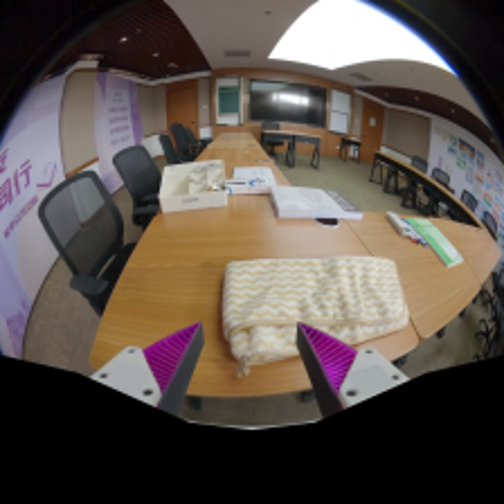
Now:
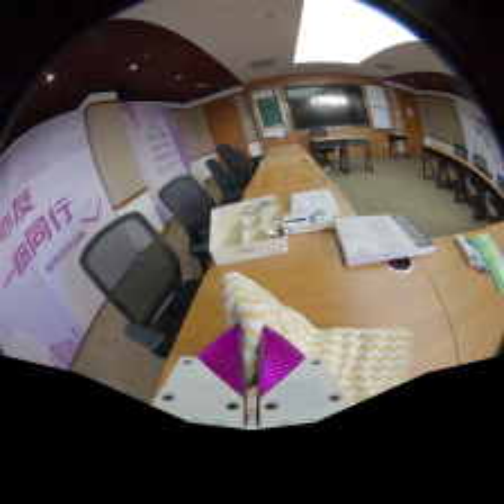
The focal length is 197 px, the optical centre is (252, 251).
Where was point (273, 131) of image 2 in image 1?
[227, 119]
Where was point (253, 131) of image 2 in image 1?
[207, 116]
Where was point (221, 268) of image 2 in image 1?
[167, 215]
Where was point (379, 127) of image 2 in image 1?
[334, 130]
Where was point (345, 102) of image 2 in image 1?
[306, 102]
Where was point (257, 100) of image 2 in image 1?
[220, 87]
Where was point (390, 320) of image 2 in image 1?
[317, 256]
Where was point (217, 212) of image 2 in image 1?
[169, 169]
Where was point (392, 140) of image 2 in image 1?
[345, 144]
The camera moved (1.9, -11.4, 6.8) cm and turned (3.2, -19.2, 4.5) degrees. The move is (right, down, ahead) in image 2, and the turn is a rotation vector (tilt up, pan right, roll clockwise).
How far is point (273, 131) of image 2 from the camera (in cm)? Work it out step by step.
In image 1: (227, 119)
Lens distortion: too large to triangulate
Depth by eye ≈ 475.0 cm
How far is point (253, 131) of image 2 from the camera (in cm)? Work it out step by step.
In image 1: (207, 116)
Lens distortion: too large to triangulate
Depth by eye ≈ 485.6 cm
